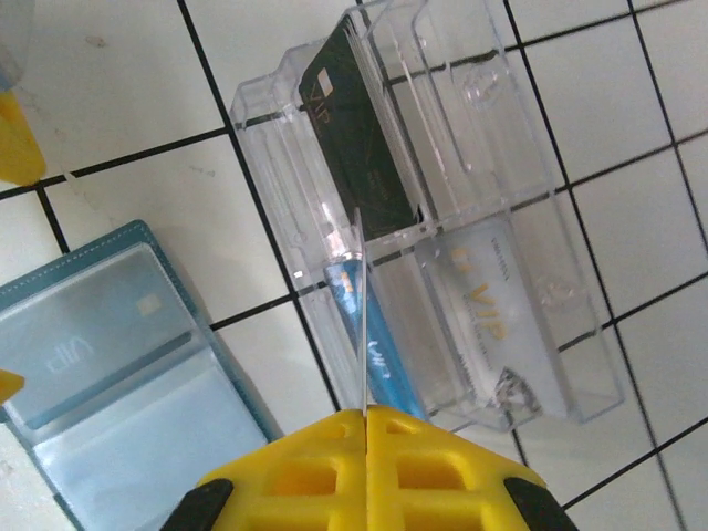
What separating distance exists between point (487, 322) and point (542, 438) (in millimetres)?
139

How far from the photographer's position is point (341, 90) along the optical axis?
0.195 meters

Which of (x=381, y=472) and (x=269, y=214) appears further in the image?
(x=269, y=214)

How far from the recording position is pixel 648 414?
30.7cm

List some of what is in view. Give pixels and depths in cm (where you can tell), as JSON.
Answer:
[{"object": "clear plastic tray", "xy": [499, 221]}, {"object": "bright blue plastic card", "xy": [377, 349], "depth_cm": 22.5}]

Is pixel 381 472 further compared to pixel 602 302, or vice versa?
pixel 602 302

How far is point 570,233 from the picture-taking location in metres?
0.295

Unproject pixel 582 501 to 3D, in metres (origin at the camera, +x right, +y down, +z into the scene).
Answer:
(0.155, 0.156, 0.292)

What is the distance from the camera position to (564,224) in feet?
0.962

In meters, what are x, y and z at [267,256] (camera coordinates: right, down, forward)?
(-0.048, -0.008, 0.245)

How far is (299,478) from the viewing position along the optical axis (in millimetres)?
72

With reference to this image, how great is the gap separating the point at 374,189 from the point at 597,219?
0.187m

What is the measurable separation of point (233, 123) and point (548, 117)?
205 millimetres

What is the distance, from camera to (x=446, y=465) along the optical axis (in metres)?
0.070

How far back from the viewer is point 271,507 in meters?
0.058

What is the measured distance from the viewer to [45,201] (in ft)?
0.717

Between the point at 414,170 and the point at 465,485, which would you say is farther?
the point at 414,170

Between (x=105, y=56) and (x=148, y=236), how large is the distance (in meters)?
0.097
